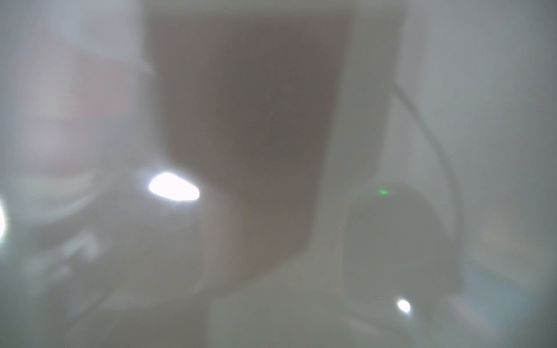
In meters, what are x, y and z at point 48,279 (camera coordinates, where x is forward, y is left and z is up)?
(0.160, 0.180, -0.086)

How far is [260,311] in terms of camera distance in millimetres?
69

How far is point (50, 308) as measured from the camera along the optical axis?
153 millimetres

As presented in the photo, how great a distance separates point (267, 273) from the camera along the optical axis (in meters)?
0.15

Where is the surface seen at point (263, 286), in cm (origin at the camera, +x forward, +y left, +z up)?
(7.8, 0.1, -4.4)

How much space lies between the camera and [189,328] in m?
0.17

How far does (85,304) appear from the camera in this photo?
15.8cm

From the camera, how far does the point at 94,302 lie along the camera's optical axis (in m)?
0.16

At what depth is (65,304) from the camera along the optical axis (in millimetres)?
155

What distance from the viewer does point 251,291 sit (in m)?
0.08

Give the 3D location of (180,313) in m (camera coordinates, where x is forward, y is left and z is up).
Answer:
(0.166, 0.073, -0.116)

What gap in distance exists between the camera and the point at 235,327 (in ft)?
0.55

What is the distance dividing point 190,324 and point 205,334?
1.5cm
